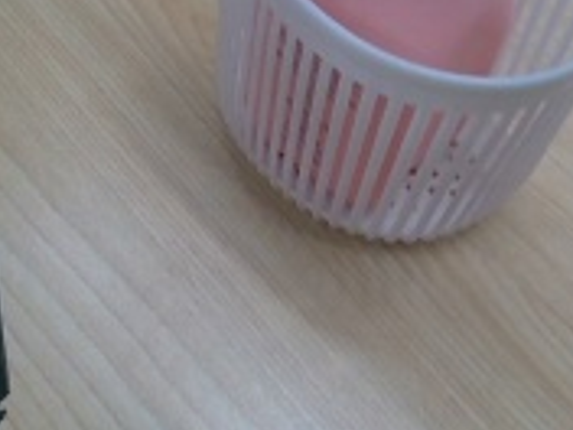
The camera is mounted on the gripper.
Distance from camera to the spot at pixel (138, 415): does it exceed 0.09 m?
yes

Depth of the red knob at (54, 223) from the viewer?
There isn't a red knob in this view.

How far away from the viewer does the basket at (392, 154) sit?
0.204 m or so.

